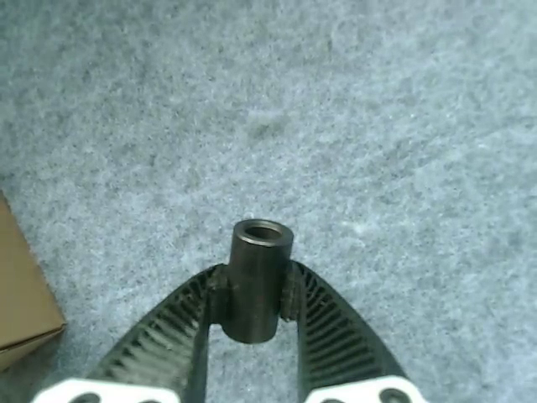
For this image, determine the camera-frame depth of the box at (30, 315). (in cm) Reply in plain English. From where the picture was taken, the box at (30, 315) is about 15.7 cm away.
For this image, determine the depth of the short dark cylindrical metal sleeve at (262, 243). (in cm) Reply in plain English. From where the picture was taken, the short dark cylindrical metal sleeve at (262, 243) is about 10.3 cm away.
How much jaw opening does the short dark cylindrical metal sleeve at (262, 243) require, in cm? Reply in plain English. The short dark cylindrical metal sleeve at (262, 243) measures 1.6 cm across.
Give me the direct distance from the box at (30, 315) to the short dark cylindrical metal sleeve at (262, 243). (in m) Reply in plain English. In the real scene, the box at (30, 315) and the short dark cylindrical metal sleeve at (262, 243) are separated by 0.118 m, point to point.
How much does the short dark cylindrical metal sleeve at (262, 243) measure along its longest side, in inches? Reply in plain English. The physical length of the short dark cylindrical metal sleeve at (262, 243) comes to roughly 1.5 in.
